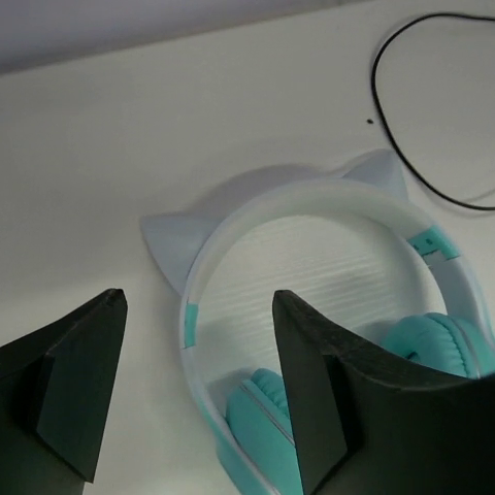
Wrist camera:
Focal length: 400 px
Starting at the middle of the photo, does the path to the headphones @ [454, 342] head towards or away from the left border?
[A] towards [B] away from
B
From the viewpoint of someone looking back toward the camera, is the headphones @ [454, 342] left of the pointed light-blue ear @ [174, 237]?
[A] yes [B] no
A
